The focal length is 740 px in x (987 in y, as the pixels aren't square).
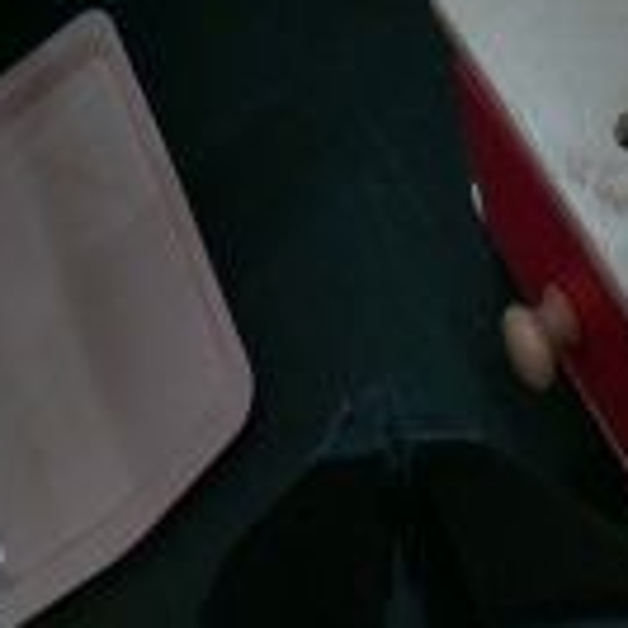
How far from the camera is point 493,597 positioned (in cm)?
7.8

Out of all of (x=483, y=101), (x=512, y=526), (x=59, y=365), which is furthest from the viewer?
(x=59, y=365)

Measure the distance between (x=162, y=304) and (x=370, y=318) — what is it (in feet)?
0.320

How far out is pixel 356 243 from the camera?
0.318m

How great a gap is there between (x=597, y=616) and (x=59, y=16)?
42.1 centimetres

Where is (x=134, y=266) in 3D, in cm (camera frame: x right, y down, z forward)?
(-8.3, -1.6, 35.2)

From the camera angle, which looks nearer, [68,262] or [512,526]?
[512,526]

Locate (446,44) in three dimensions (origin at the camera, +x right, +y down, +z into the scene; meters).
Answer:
(0.060, -0.091, 0.335)

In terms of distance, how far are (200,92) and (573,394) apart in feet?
0.698

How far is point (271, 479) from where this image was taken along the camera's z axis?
0.297m

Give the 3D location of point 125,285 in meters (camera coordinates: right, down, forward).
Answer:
(-0.087, -0.010, 0.350)

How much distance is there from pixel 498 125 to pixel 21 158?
282 mm

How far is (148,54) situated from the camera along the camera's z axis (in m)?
0.395

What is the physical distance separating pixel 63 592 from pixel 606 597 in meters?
0.273

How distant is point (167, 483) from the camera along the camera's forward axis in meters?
0.307

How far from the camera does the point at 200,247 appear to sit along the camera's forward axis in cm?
33.6

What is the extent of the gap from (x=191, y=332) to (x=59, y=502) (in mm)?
79

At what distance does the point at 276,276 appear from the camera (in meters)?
0.326

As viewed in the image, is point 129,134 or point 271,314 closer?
point 271,314

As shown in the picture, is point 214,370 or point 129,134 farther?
point 129,134

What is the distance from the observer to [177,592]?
295 millimetres

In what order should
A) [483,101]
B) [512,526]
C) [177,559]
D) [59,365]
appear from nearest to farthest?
[512,526], [483,101], [177,559], [59,365]

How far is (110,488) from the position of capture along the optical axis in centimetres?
31.9
